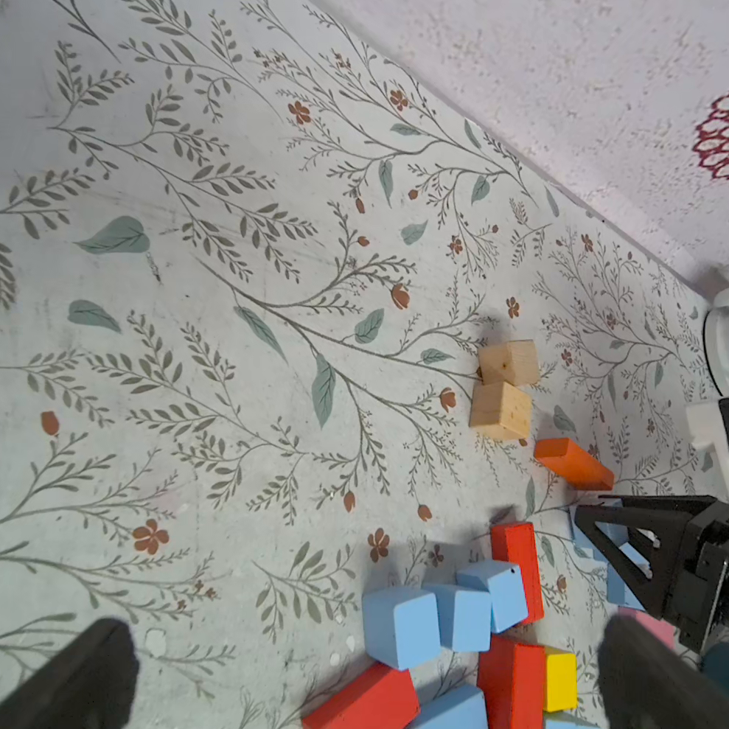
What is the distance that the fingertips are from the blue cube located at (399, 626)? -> 18.2 cm.
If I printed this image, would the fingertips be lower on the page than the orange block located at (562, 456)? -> Yes.
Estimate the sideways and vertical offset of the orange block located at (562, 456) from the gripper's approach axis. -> 14.0 cm right, 14.0 cm down.
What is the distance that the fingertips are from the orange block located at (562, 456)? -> 31.0 cm.
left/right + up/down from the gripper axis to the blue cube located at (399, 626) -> 1.2 cm right, 14.4 cm down.
